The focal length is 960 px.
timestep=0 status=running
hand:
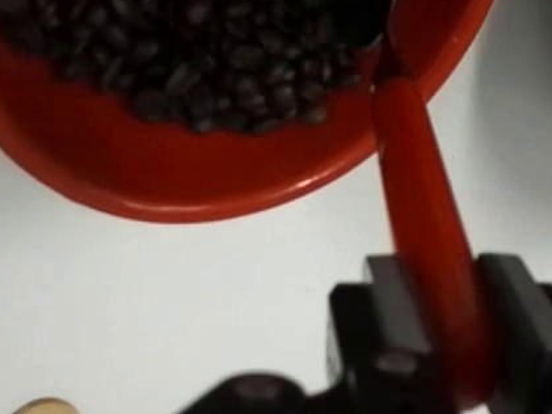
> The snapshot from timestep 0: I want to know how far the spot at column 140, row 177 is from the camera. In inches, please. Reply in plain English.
Looks like 10.3 inches.
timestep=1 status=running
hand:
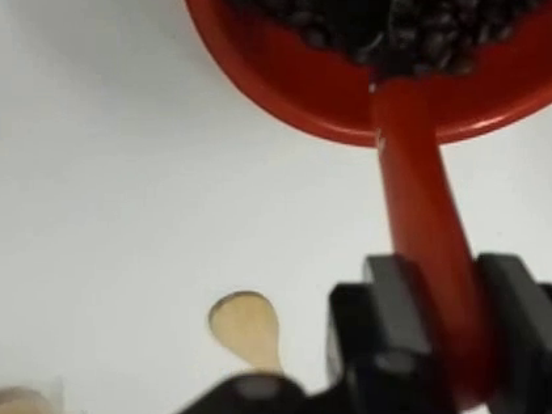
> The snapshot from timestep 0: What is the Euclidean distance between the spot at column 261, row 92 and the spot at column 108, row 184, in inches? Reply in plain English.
Best guess: 2.2 inches.
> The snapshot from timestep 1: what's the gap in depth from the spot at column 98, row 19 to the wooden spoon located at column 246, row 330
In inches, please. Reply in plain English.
4.2 inches more distance.
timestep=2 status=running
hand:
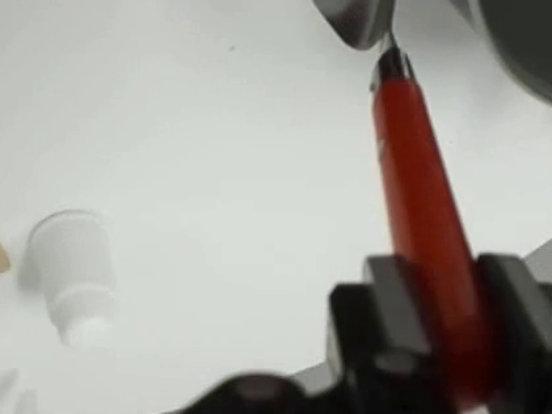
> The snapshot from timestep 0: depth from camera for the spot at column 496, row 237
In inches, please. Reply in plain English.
Its depth is about 17.3 inches.
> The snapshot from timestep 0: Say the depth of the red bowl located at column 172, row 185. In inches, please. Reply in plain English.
I'd estimate 10.5 inches.
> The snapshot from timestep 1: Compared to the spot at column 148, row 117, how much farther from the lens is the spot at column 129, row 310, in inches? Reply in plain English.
I'd say 2.3 inches.
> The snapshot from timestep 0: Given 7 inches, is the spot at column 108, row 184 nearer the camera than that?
No
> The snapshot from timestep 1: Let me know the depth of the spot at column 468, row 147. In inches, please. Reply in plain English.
15.5 inches from the camera.
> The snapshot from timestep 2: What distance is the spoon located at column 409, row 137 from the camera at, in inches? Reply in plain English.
About 7.4 inches from the camera.
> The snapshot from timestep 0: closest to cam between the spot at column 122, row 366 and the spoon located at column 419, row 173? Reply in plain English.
It's the spoon located at column 419, row 173.
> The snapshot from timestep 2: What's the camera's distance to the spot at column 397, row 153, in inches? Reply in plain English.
Around 7.3 inches.
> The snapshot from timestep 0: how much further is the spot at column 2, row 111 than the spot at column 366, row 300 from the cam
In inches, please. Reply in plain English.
Roughly 2.8 inches farther from the camera.
